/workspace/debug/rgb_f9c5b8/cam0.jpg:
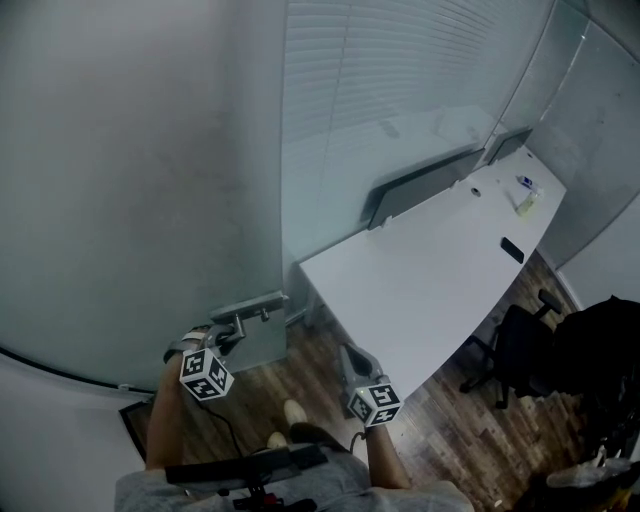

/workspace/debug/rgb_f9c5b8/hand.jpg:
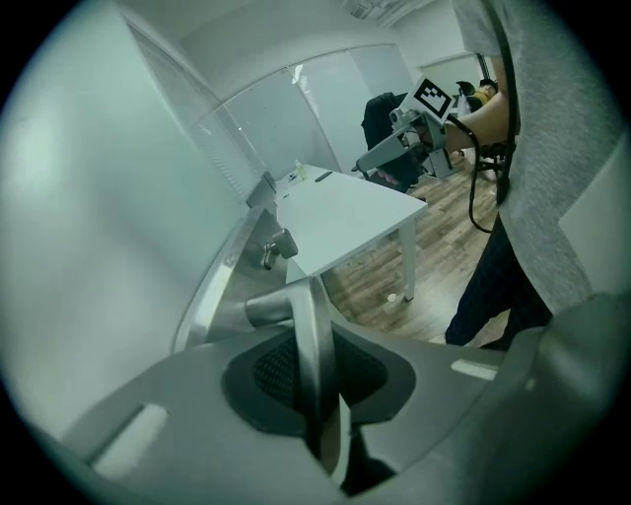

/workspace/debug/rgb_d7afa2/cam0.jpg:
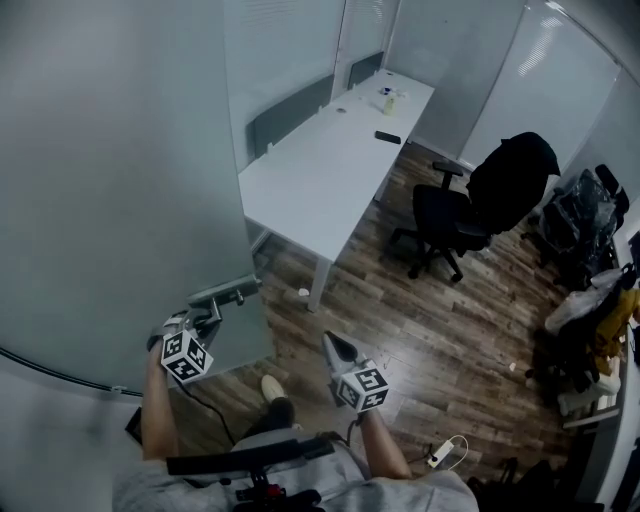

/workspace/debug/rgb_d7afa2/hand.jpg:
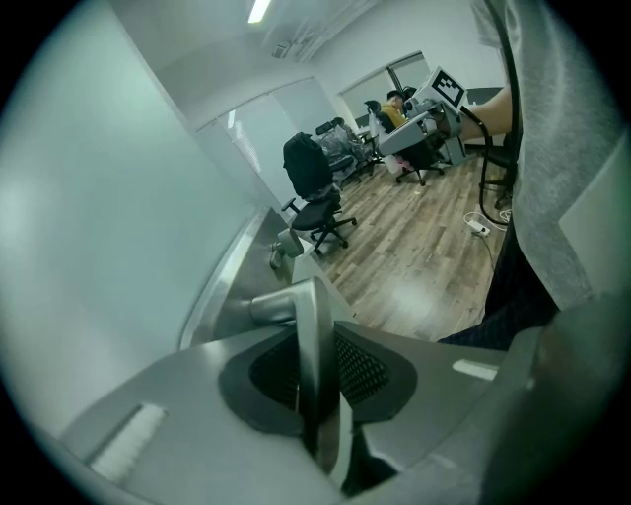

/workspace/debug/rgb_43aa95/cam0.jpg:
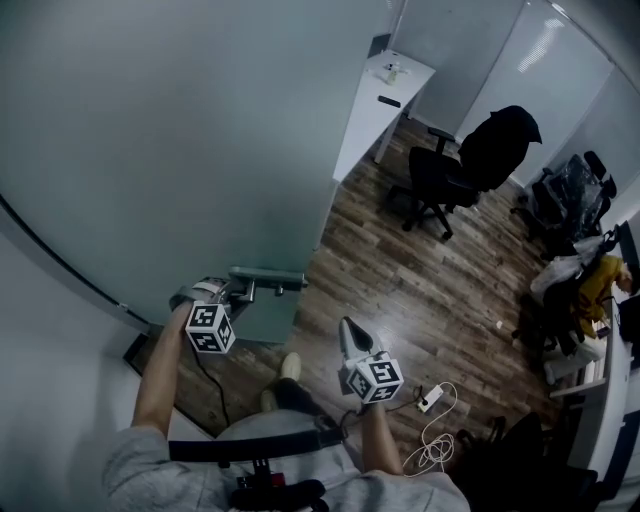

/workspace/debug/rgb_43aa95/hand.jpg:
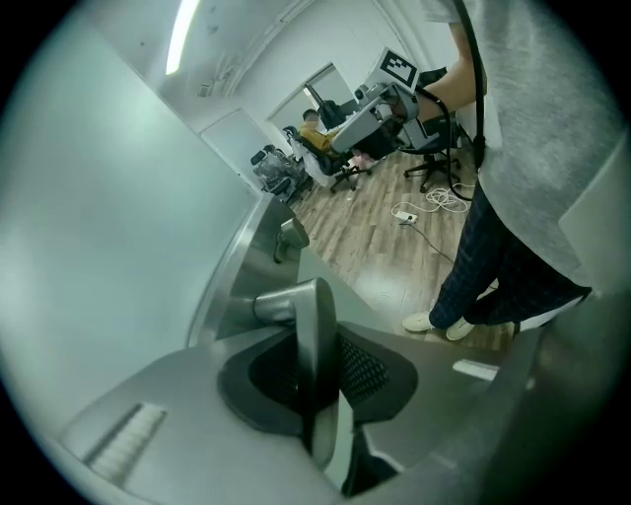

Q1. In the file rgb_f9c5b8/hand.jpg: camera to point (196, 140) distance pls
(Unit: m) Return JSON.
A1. {"answer_m": 0.45}

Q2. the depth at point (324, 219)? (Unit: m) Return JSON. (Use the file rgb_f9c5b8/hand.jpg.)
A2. {"answer_m": 0.67}

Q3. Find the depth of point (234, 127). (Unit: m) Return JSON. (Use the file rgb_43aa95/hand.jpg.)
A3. {"answer_m": 2.37}

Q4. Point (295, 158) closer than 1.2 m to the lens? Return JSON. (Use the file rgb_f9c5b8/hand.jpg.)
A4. {"answer": false}

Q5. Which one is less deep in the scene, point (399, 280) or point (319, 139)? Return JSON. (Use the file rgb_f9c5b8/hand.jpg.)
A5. {"answer": "point (399, 280)"}

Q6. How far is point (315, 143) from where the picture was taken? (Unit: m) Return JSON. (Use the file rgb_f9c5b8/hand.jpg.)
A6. {"answer_m": 2.14}

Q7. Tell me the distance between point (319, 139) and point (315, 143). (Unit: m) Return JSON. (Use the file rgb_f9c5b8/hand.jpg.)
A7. {"answer_m": 0.09}

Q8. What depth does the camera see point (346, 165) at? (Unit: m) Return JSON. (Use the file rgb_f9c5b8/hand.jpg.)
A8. {"answer_m": 2.43}

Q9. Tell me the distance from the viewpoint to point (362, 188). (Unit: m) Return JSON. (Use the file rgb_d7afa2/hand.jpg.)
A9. {"answer_m": 2.17}

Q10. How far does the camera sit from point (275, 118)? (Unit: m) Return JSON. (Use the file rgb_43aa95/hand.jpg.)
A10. {"answer_m": 2.70}

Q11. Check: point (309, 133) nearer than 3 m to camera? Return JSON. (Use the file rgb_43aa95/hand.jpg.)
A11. {"answer": true}

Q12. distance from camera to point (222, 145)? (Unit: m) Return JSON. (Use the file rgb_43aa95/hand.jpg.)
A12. {"answer_m": 2.31}

